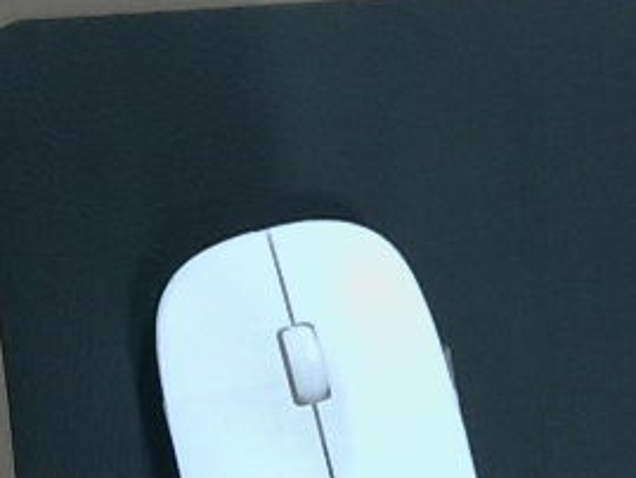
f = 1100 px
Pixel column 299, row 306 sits 23.3 centimetres from the camera.
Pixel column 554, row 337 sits 25.2 centimetres from the camera.
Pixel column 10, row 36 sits 22.8 centimetres from the camera.
